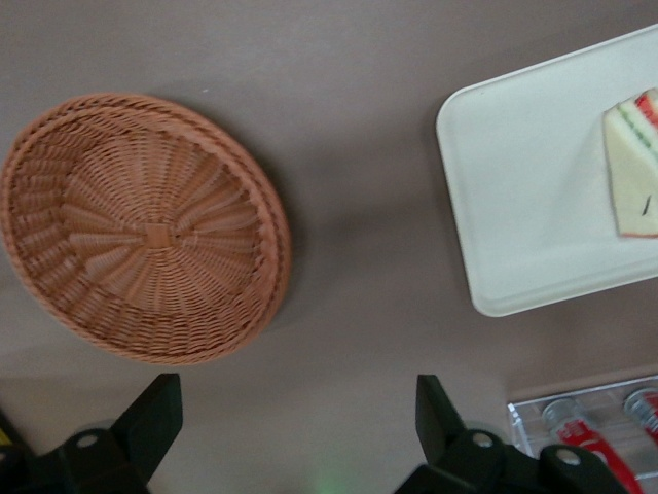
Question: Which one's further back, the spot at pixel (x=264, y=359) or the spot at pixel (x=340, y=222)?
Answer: The spot at pixel (x=264, y=359)

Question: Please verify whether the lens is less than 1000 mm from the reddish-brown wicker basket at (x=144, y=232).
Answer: Yes

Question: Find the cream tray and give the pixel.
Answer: (x=514, y=185)

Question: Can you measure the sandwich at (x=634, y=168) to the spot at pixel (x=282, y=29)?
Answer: 382 mm

